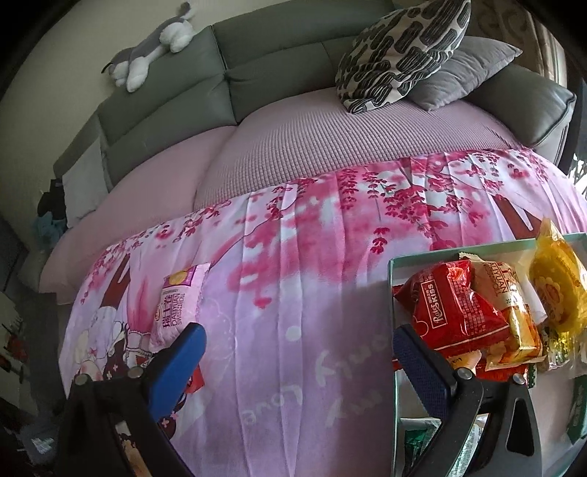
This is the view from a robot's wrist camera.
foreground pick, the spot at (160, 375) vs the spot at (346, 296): the spot at (160, 375)
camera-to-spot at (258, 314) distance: 7.9 inches
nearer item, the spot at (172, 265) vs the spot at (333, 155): the spot at (172, 265)
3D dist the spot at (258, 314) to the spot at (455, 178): 11.5 inches
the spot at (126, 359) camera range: 8.1 inches
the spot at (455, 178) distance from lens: 9.1 inches
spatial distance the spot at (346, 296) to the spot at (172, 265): 9.2 inches
